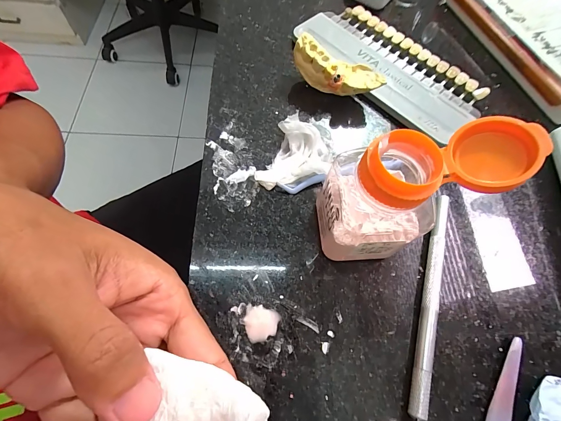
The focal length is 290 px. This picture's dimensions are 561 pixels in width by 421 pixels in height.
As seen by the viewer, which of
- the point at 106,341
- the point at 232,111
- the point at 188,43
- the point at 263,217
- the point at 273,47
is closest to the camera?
the point at 106,341

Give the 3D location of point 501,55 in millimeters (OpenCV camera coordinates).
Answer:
(178, -124, 229)

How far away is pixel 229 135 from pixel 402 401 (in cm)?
17.1

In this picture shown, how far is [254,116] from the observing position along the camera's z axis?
0.192 m

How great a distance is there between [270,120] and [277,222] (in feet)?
0.239

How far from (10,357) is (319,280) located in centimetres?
13.3

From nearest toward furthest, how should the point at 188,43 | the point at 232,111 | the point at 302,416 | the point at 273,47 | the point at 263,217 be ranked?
the point at 302,416, the point at 263,217, the point at 232,111, the point at 273,47, the point at 188,43

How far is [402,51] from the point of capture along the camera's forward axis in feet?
0.727

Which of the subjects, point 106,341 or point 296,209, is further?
point 296,209

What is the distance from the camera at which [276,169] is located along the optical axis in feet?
0.577

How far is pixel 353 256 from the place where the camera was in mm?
148

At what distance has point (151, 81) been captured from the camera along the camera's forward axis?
4.146 ft

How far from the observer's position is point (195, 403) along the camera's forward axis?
9.8cm

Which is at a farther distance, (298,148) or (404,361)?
(298,148)

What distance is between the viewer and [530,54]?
21.7 centimetres

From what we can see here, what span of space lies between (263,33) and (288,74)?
0.050 m

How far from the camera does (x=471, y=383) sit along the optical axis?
0.449 ft

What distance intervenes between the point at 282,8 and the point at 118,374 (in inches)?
10.94

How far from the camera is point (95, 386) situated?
3.37 inches

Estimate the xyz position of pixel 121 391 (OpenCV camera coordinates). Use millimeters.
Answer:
(-50, 57, 90)

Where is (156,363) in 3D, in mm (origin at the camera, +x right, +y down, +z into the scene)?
(-45, 56, 104)

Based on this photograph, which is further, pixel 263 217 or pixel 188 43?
pixel 188 43

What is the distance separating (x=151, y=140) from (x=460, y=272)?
1.187 meters
